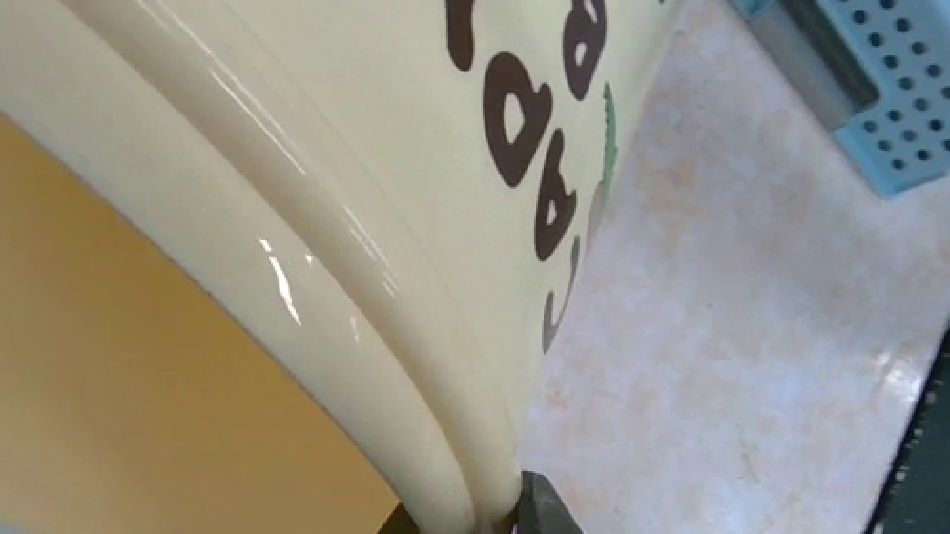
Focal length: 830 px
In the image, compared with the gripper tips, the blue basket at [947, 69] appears higher.
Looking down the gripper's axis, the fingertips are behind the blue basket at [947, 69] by 31 cm.
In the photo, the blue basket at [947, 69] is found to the right of the gripper.
